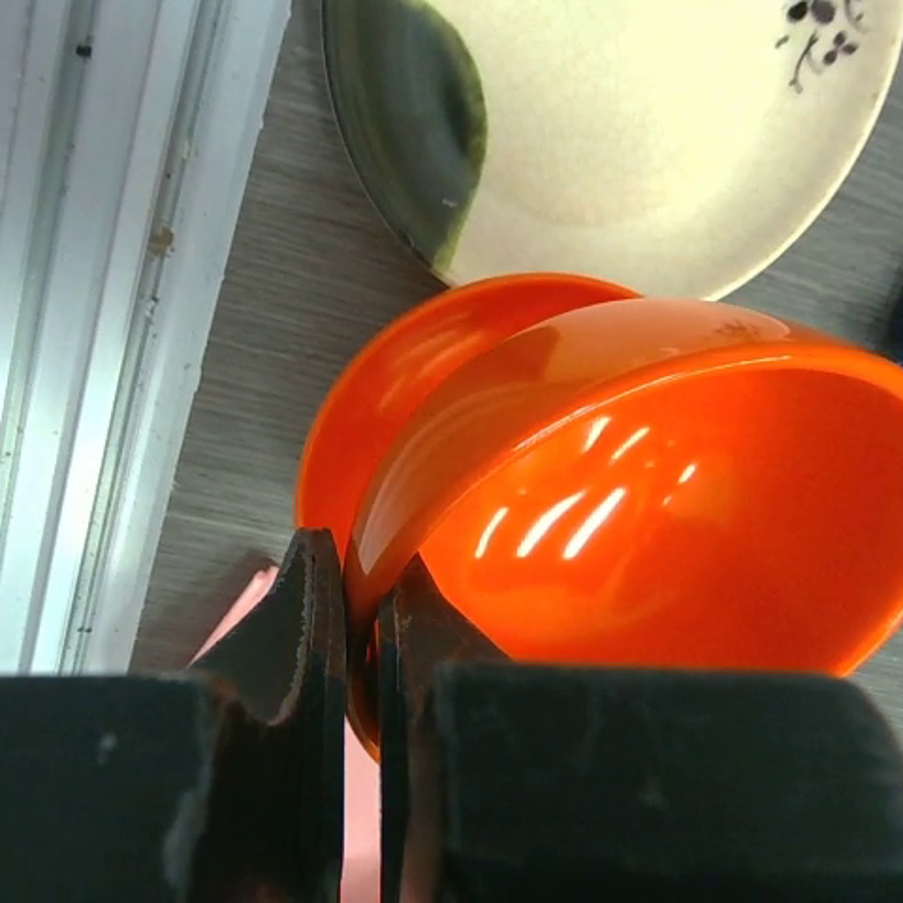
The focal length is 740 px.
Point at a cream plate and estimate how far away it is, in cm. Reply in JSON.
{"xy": [648, 145], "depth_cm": 20.5}
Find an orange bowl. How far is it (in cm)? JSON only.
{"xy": [668, 484], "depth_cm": 16.4}
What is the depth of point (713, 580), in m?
0.164
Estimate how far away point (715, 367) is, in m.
0.096
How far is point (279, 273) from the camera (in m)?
0.208
